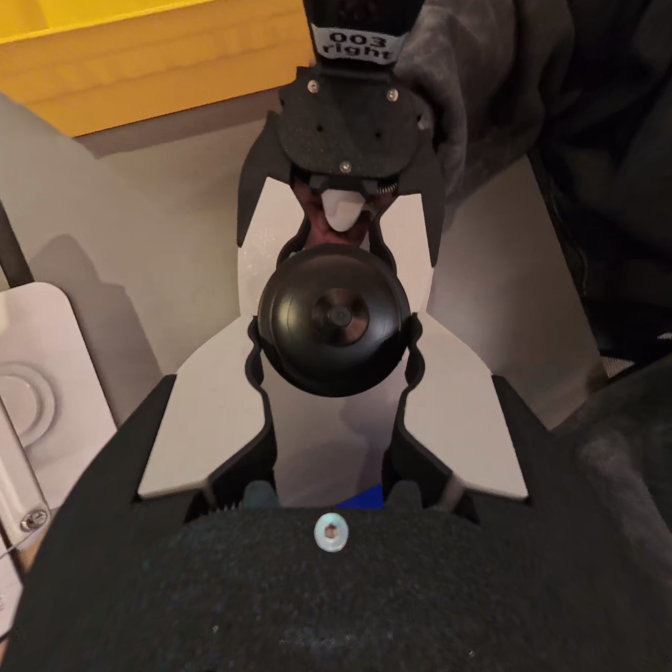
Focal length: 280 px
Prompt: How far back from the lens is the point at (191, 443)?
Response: about 6.8cm

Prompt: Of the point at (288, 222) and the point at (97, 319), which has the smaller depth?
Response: the point at (288, 222)

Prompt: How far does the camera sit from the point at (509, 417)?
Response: about 7.5cm

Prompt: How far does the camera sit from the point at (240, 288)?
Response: about 15.8cm

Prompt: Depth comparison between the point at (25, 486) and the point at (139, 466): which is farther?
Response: the point at (25, 486)

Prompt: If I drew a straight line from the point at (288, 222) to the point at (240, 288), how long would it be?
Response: about 4.5cm

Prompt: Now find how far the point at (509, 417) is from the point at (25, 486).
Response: about 26.5cm

